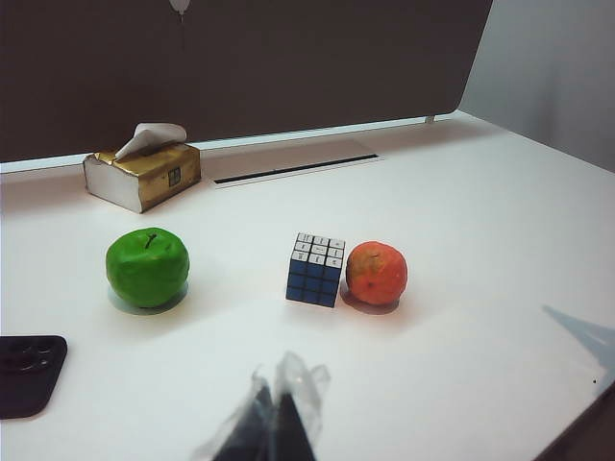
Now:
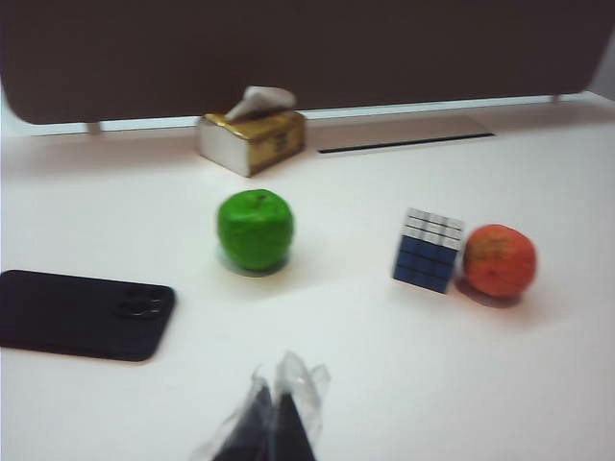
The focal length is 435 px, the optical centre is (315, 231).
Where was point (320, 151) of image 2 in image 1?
[216, 181]
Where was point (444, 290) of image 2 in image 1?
[332, 304]
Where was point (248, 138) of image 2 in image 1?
[139, 175]
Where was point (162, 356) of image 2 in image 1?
[55, 408]
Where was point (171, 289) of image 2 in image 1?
[62, 338]
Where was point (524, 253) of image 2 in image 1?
[394, 265]
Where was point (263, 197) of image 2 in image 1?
[154, 235]
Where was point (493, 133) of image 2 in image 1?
[376, 155]
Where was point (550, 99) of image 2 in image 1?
[426, 120]
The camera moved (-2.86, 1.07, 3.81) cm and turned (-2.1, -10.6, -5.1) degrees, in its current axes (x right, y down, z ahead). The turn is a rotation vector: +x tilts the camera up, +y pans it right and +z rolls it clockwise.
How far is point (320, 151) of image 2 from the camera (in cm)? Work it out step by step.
Match in image 1: (216, 181)
Lens distortion: small
Corrected for the turn = (216, 181) rotated by (2.1, 10.6, 5.1) degrees = (303, 161)
Parallax in x = 303 - 320 = -17 px
Pixels from centre = 303 - 315 = -12 px
Depth = (focal length * move right - pixels from centre * move ahead) / parallax = (435 * (-2.86) - (-12) * 3.81) / (-17) = (-1244.1 - (-45.72)) / (-17) = -1198.38 / (-17) = 70.5 cm
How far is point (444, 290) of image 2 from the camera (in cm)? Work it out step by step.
Match in image 1: (332, 304)
Lens distortion: small
Corrected for the turn = (332, 304) rotated by (2.1, 10.6, 5.1) degrees = (408, 294)
Parallax in x = 408 - 444 = -36 px
Pixels from centre = 408 - 315 = 93 px
Depth = (focal length * move right - pixels from centre * move ahead) / parallax = (435 * (-2.86) - 93 * 3.81) / (-36) = (-1244.1 - 354.33) / (-36) = -1598.43 / (-36) = 44.4 cm
